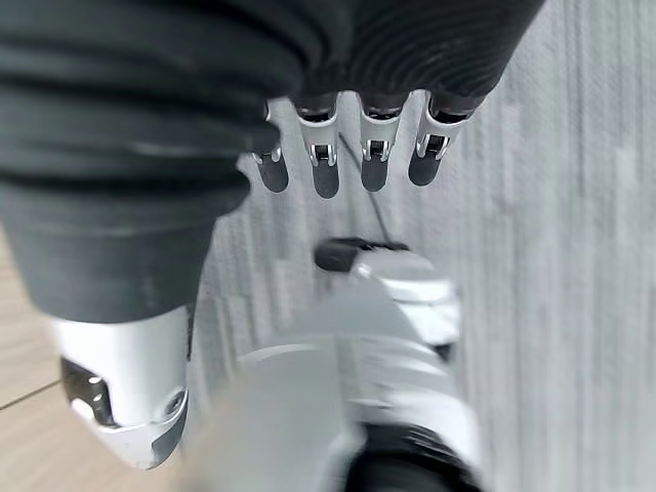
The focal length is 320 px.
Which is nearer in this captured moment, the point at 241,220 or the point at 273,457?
the point at 273,457

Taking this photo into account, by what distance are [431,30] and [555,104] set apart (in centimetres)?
69.5

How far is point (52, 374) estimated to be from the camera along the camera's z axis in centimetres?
43.3

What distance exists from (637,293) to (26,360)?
3.216ft

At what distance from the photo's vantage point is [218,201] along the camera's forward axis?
0.201 feet

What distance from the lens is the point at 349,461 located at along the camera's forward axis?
0.539 ft

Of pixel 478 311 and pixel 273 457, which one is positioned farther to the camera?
pixel 478 311

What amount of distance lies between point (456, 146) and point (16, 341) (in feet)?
2.383

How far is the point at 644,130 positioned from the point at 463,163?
12.33 inches

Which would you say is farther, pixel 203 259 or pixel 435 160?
pixel 435 160

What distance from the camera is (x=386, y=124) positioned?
0.467ft

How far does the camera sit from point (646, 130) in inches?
22.29

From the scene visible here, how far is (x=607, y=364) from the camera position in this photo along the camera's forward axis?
62.4 centimetres

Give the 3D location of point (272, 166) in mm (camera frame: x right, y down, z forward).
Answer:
(-21, -48, 165)

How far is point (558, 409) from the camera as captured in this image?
2.112 ft

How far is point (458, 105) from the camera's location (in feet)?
0.376

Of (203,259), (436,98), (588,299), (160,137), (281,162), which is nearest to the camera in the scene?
(160,137)

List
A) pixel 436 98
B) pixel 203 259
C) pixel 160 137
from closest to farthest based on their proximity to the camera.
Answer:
pixel 160 137 → pixel 203 259 → pixel 436 98

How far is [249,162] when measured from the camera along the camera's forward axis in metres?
0.641

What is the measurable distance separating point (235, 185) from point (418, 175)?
143 mm

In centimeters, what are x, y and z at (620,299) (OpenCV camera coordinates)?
(57.5, 7.3, 60.5)

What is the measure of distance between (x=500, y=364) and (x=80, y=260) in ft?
2.448

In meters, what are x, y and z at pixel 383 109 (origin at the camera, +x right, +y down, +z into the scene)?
(0.028, -0.060, 0.129)
